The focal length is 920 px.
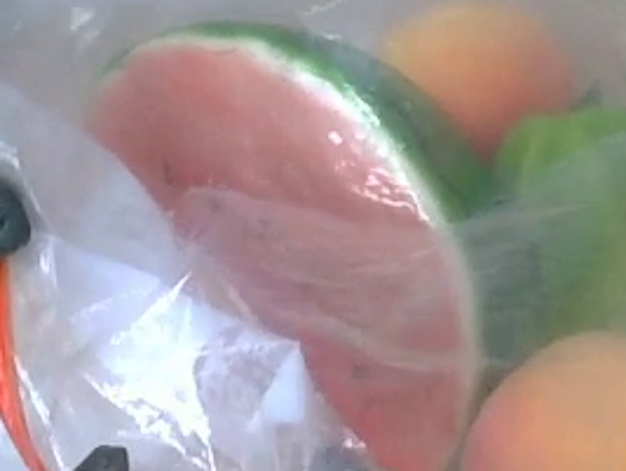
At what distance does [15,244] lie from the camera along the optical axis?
0.568ft

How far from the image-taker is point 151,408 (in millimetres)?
166

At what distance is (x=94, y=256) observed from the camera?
17.7cm

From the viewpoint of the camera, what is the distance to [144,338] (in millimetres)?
170

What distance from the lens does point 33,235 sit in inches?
6.99

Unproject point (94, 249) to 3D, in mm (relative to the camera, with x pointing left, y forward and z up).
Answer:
(42, 177, -3)

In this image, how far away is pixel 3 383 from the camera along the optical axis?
174 mm

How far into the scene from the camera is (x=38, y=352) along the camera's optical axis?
0.174m

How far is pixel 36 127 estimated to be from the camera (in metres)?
0.186

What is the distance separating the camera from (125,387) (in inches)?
6.64
